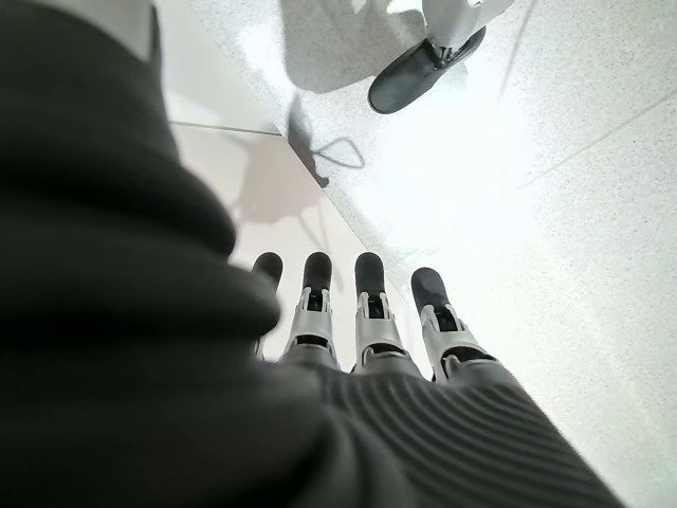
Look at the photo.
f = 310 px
The scene depth at the spot at pixel column 619, row 383 is 555 mm.
As far as I can tell, the spot at pixel column 602, row 173 is 459 mm from the camera.
The straight-line distance between the spot at pixel column 570, row 249 and the spot at pixel column 602, row 173 is 122 mm.
In camera coordinates, the spot at pixel column 568, row 118 has a depth of 444 mm.
